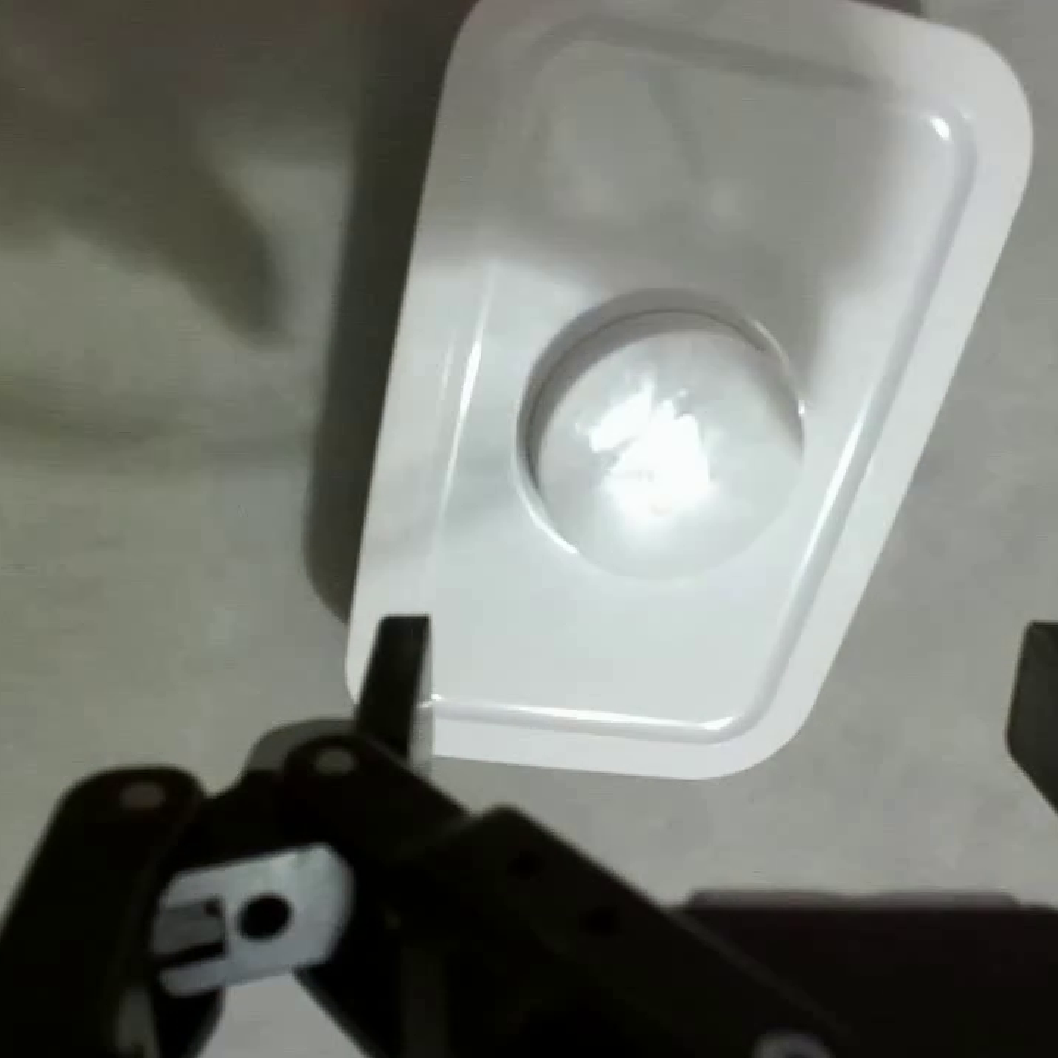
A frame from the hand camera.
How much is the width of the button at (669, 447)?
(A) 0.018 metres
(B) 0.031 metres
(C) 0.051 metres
C
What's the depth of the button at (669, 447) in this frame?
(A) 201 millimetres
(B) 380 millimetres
A
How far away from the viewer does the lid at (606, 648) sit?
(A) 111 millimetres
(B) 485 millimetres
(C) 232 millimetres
C
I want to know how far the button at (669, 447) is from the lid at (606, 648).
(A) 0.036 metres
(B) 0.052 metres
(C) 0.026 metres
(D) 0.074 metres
B
